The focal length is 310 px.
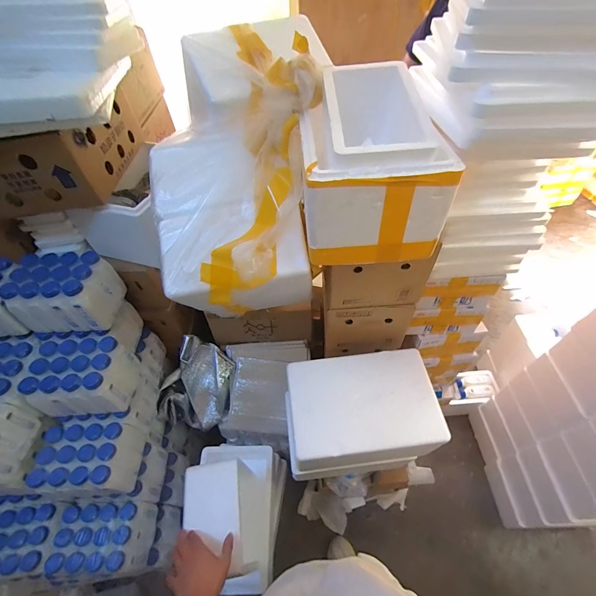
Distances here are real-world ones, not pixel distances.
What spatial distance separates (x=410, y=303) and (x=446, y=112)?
39.2cm

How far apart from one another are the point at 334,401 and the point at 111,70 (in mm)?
875

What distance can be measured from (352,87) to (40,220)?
82.9 cm

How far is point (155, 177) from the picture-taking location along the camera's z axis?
24.34 inches

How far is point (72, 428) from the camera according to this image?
2.620 ft

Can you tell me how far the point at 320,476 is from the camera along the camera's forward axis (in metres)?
0.960

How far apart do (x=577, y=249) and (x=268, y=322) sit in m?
2.186

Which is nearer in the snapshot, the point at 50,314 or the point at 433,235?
the point at 433,235

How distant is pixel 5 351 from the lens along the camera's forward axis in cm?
78.7

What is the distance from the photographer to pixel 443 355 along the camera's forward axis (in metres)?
0.948

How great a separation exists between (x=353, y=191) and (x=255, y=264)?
7.46 inches

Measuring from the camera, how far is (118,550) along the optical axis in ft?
2.486

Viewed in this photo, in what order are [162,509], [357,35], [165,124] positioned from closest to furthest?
[162,509], [165,124], [357,35]

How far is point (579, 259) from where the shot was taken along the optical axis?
1981 millimetres

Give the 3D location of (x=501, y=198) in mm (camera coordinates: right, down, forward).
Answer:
(375, -182, 572)

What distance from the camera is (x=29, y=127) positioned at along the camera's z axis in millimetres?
570

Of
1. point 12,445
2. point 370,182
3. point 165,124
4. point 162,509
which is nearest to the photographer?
point 370,182

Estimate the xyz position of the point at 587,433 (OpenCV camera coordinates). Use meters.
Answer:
(0.814, 0.380, 0.875)

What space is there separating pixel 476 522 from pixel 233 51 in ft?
5.647

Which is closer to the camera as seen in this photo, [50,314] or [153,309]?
[50,314]

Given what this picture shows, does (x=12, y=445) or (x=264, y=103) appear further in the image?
(x=12, y=445)

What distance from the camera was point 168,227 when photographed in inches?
23.99

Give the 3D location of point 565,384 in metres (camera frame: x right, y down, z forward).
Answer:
(0.807, 0.261, 0.938)
